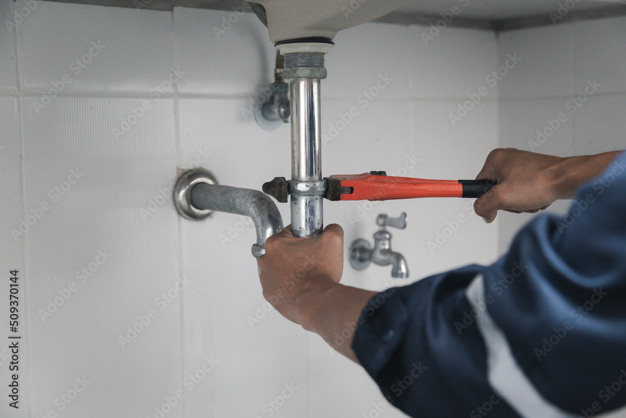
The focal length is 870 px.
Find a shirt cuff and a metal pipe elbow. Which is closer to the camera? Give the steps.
Shirt cuff: at (380, 330), depth ≈ 71.4 cm
Metal pipe elbow: at (241, 207), depth ≈ 100.7 cm
Comparison: 71.4 < 100.7
Answer: shirt cuff
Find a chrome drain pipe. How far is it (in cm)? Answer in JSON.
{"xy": [305, 134], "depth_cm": 95.1}
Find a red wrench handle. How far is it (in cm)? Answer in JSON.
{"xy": [404, 188], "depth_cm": 98.4}
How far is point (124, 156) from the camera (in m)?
1.09
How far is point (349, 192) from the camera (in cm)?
95.0
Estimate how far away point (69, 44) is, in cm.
104.4
